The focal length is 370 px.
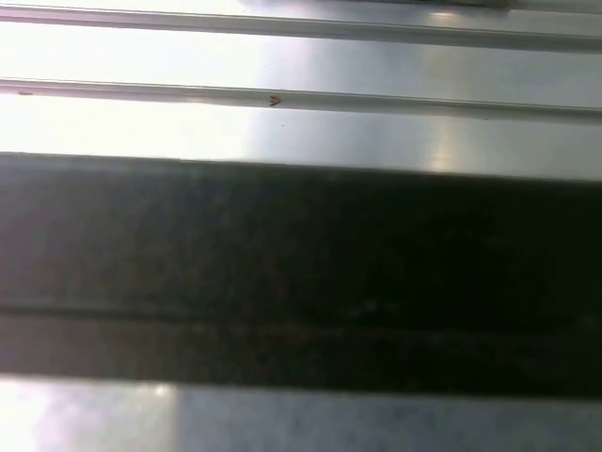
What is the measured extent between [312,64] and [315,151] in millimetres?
46

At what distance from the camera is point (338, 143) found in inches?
7.81

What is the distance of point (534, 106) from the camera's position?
7.81 inches

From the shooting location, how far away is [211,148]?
0.645 ft

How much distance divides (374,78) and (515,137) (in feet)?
0.270

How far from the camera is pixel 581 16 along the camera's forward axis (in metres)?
0.202

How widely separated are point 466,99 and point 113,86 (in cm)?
18.7

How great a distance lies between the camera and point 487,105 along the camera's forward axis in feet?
0.654

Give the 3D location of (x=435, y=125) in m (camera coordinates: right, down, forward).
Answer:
(0.073, -0.056, 0.200)

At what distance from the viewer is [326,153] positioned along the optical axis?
0.198 m

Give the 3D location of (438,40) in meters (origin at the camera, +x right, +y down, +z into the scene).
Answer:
(0.076, -0.103, 0.201)

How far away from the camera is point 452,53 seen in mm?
200

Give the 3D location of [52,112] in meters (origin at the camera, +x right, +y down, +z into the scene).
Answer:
(-0.130, -0.062, 0.195)

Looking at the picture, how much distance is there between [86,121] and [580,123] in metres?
0.265

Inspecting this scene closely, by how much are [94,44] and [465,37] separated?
0.199 m

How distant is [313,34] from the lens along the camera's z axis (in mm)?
201

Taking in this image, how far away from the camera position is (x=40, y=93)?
19.6 cm

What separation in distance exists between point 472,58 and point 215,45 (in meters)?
0.138
